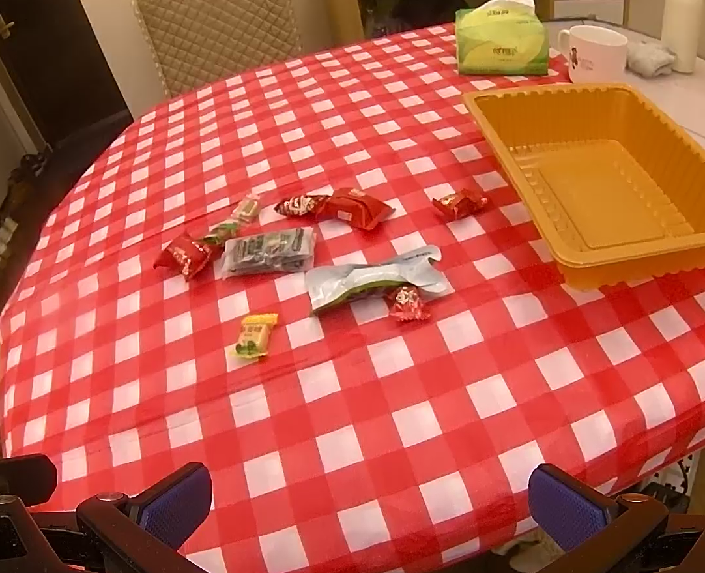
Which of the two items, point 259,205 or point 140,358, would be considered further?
point 259,205

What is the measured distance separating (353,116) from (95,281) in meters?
0.382

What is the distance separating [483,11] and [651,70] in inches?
10.86

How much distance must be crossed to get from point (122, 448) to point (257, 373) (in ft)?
0.421

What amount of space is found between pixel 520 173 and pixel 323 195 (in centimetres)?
20.2

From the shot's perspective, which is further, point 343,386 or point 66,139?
point 66,139

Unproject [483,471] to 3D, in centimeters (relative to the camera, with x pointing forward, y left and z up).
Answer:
(28.7, -8.4, -11.7)

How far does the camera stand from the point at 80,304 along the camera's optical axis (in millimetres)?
476

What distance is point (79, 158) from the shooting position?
2586 millimetres

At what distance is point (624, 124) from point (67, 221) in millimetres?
740

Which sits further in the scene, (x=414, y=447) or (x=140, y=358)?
(x=140, y=358)

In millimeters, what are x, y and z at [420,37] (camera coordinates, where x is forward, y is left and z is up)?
(814, -120, 465)

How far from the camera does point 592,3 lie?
120.8 centimetres

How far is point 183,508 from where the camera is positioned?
0.345ft

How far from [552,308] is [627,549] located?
0.315 m

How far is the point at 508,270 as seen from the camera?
0.391m

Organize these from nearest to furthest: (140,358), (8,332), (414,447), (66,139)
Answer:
(414,447) → (140,358) → (8,332) → (66,139)

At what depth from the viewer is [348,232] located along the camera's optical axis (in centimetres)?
46.4

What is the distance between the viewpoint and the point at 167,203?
0.570 meters

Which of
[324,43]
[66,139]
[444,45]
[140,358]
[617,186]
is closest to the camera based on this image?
[140,358]

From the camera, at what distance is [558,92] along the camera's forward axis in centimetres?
47.9

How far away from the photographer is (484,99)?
0.483 metres

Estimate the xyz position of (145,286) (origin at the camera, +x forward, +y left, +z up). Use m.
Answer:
(0.471, 0.212, 0.004)
